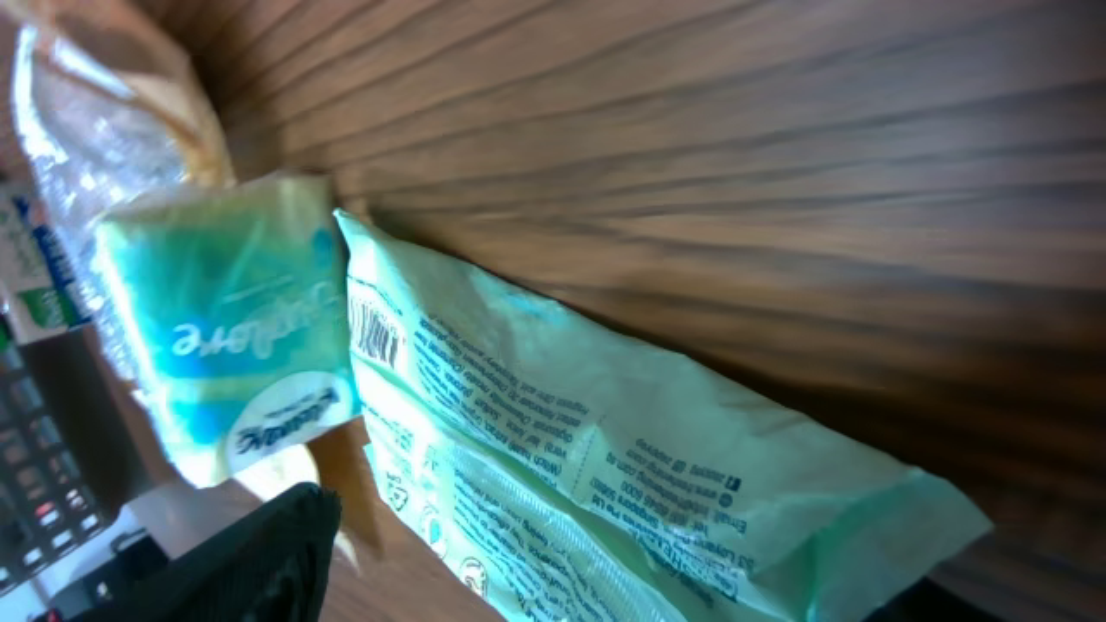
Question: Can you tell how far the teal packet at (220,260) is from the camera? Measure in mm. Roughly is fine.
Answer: The z-distance from the camera to the teal packet at (220,260) is 127 mm.

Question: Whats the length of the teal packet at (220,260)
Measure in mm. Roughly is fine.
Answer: Measured along its longest side, the teal packet at (220,260) is about 68 mm.

